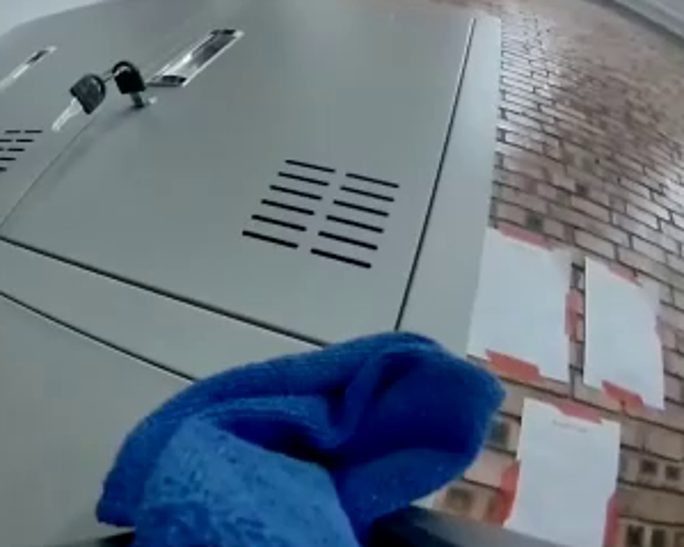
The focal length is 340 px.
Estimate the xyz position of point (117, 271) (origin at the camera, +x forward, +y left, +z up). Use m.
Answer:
(0.156, 0.112, 0.004)

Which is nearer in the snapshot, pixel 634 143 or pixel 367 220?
pixel 367 220

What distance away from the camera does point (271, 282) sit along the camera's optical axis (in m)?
0.153

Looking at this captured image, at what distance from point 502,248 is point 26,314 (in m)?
0.773

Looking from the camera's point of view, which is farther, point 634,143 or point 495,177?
point 634,143

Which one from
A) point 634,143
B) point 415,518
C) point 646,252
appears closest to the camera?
point 415,518

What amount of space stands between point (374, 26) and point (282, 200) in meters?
0.257

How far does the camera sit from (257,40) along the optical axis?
0.297 metres

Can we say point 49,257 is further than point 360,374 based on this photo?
Yes

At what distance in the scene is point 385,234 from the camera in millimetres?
170

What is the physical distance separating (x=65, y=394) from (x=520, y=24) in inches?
93.99

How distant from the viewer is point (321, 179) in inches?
7.49

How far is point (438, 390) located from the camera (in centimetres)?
8.5

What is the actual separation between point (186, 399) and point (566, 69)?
189.9cm

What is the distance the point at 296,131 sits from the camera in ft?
0.702

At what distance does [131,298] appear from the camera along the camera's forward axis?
14.7 centimetres

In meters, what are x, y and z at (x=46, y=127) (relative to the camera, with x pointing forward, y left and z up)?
(0.235, 0.247, 0.133)

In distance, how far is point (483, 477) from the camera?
0.465 meters

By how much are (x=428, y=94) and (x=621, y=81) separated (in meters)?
1.951

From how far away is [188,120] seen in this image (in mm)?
224

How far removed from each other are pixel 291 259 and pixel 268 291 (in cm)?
1.9

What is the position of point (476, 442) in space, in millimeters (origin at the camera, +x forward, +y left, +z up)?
(80, -36, -43)

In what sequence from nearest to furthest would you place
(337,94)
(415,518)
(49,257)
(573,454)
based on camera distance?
(415,518) < (49,257) < (337,94) < (573,454)
